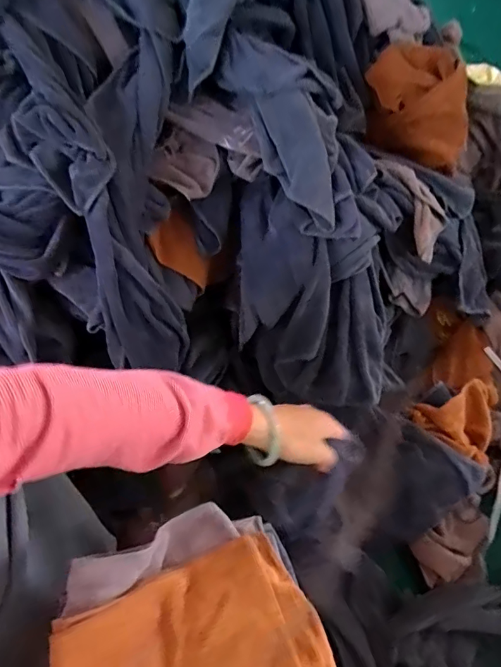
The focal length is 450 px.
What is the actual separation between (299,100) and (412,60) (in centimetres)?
21.9

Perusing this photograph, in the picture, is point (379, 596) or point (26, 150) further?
point (379, 596)

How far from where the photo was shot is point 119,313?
1.673 feet

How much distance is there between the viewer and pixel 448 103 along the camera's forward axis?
62.5 cm

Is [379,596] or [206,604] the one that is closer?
[206,604]

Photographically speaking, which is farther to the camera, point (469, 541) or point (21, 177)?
point (469, 541)

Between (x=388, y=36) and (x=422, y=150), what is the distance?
0.17m

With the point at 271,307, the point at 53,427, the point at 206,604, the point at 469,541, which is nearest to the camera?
the point at 53,427

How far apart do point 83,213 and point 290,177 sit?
9.37 inches

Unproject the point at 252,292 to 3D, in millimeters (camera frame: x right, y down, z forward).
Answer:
(2, -50, 550)

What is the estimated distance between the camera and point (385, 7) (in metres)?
0.67

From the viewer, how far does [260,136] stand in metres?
0.53

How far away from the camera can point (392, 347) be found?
0.69m

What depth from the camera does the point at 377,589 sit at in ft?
1.88

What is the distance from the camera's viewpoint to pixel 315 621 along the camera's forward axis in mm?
350

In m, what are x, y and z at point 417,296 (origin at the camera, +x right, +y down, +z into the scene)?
(0.245, -0.054, 0.663)

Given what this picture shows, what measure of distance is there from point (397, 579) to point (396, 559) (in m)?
0.02

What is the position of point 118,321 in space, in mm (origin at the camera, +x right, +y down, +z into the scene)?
(-150, -13, 513)

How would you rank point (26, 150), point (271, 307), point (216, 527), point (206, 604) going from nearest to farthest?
point (206, 604) → point (216, 527) → point (26, 150) → point (271, 307)

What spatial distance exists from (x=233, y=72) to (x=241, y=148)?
8.4 cm

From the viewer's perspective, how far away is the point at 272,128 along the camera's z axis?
531mm

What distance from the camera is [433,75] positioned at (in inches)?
25.77

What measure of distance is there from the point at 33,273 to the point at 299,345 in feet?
1.05
